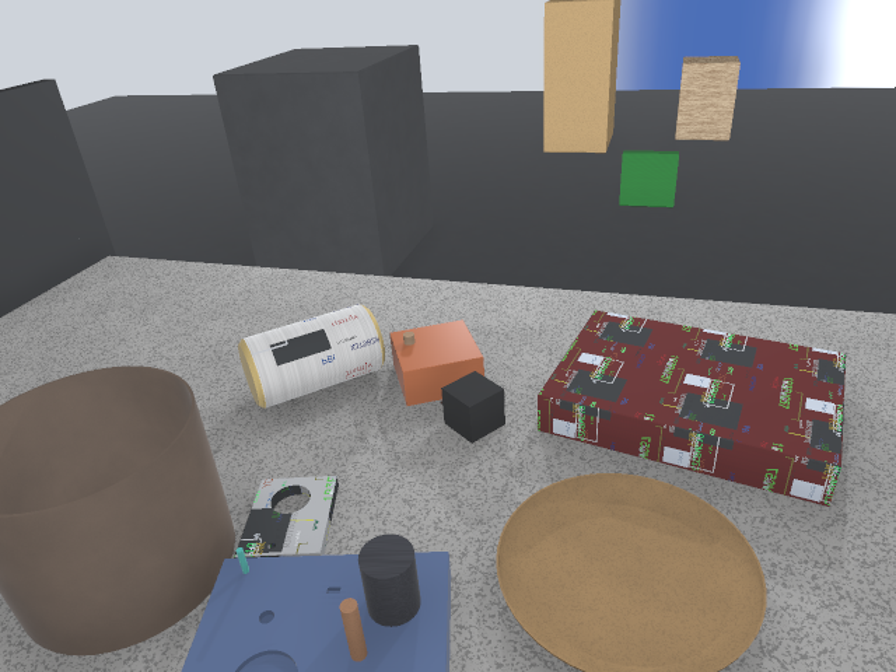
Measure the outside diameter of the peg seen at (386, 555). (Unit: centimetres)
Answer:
3.2
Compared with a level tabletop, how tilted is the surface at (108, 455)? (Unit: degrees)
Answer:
89
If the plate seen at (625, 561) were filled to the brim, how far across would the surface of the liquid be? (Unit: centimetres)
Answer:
15.9
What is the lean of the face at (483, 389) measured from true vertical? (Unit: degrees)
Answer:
89
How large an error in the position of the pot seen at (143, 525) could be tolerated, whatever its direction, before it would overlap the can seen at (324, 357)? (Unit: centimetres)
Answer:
9.5
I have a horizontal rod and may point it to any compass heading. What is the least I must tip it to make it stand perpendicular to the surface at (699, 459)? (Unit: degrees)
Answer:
0
